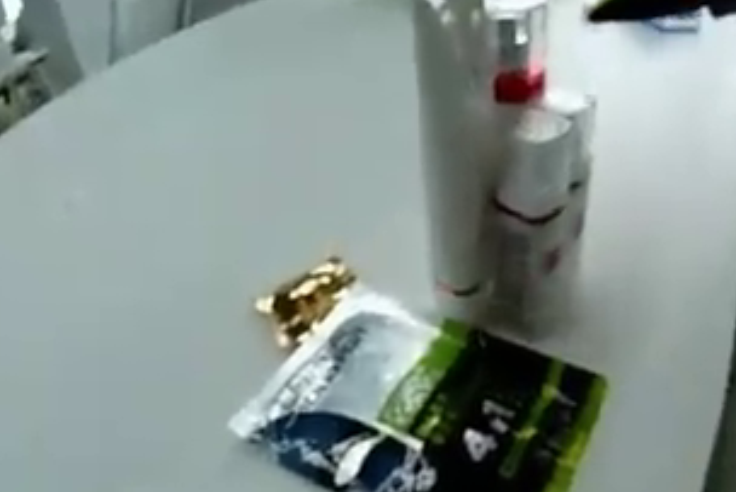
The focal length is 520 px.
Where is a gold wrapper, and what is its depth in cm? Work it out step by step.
Position in the image: (301, 301)
Edge pixels: (275, 323), (351, 272)
Size in pixels = √((351 - 275)² + (323 - 272)²) = 92 px
Real size ≈ 5.8 cm
Depth = focal length × real size / size in pixels = 520 × 5.8 / 92 = 32.8 cm
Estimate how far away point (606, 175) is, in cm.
38.6
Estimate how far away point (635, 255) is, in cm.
31.7
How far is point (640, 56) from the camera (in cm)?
60.5
